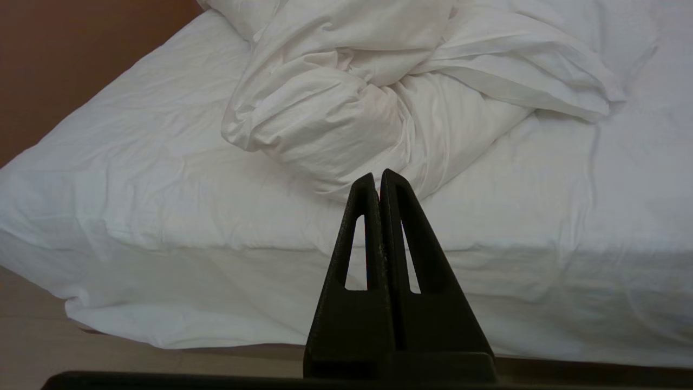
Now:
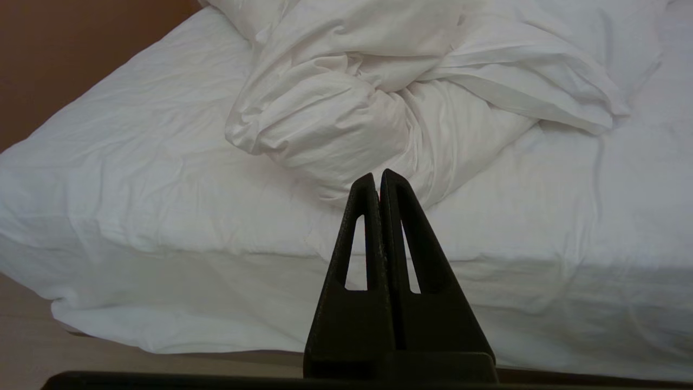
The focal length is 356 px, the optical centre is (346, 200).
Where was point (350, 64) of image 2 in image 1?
[340, 59]
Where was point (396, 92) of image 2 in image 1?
[389, 86]
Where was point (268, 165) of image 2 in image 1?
[266, 162]
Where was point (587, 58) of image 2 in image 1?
[580, 45]
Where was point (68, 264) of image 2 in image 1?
[78, 263]
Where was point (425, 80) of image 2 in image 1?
[418, 73]
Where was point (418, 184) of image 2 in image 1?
[411, 176]
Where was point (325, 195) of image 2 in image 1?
[320, 189]
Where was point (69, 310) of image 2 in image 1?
[81, 308]
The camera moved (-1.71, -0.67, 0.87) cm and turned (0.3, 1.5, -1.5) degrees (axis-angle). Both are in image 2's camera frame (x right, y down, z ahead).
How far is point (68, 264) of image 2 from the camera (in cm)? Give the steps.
Same point in image 1: (78, 263)
Lens distortion: small
With the camera's turn undone = (78, 263) rotated by (-0.3, -1.5, 1.5) degrees = (61, 259)
Shift in x = 61 - 68 = -7 px, too small to triangulate
Depth by eye: about 57.8 cm
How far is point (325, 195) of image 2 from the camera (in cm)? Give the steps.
Same point in image 1: (320, 189)
Lens distortion: small
With the camera's turn undone = (320, 189) rotated by (-0.3, -1.5, 1.5) degrees = (311, 190)
Shift in x = 311 - 325 = -14 px
Pixels from centre = 311 - 346 = -35 px
Depth = (focal length * move right - pixels from centre * move ahead) / shift = (356 * (-1.71) - (-35) * 0.87) / (-14) = (-608.76 - (-30.45)) / (-14) = -578.31 / (-14) = 41.3 cm
